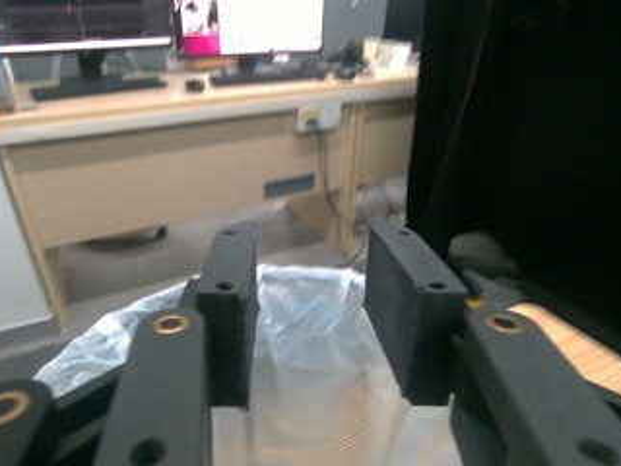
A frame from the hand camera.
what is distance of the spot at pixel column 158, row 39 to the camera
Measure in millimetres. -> 1511 millimetres
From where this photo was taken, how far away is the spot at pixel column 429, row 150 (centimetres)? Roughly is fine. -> 155 centimetres
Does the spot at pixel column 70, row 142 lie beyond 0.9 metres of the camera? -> yes
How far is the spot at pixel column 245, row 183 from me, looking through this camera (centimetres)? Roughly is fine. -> 153 centimetres
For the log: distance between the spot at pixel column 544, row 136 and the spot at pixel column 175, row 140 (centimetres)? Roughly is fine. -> 119 centimetres
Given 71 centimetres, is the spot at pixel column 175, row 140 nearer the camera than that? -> no
